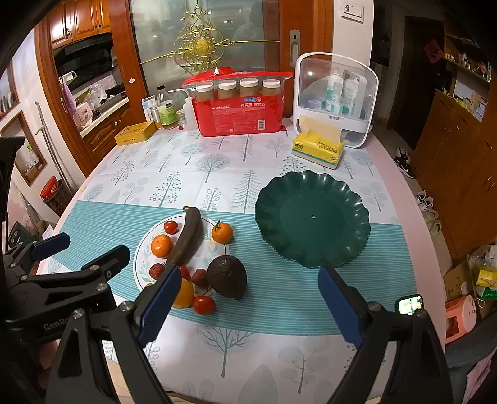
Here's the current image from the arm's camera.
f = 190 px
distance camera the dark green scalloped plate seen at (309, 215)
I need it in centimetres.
Around 37.3 centimetres.
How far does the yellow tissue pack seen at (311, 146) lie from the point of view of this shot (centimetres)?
Around 46.1 centimetres.
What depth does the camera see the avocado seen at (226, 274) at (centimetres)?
Around 25.9 centimetres.
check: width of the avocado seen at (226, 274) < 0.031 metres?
No.
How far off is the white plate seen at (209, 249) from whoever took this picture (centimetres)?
Around 34.5 centimetres.
